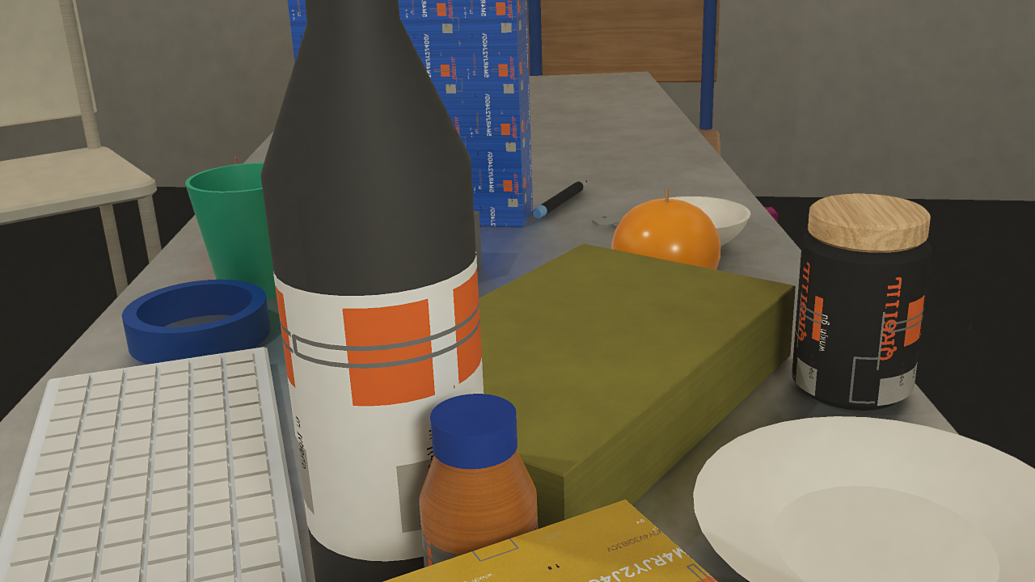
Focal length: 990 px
Work out how far the jar near (861,300) is from the camera's viewpoint. Reply in plain English.
Answer: Estimated at 527 millimeters.
Work out how far the pen near (558,200) is from the camera's viewpoint. Reply in plain English.
Answer: Estimated at 930 millimeters.
Work out how far the spot at pixel (170,261) is from the camera's viewpoint. Reply in plain English.
Answer: Estimated at 831 millimeters.
Work out how far the bottle near (474,479) is from the camera's viewpoint. Reply in plain English.
Answer: Estimated at 338 millimeters.
Work out how far the spot at pixel (902,550) is from the camera's viewpoint. Reply in plain English.
Answer: Estimated at 433 millimeters.
Work out how far the spot at pixel (580,187) is from the camera's viewpoint. Reply in plain English.
Answer: Estimated at 971 millimeters.
How far does the spot at pixel (972,106) lie from the point of view of this shot? Reply in plain English.
Answer: The depth is 3075 millimeters.
What's the straight distance from the bottle near (474,479) over to the jar near (861,300)? Reply in plain English.
Answer: I'd say 280 millimeters.
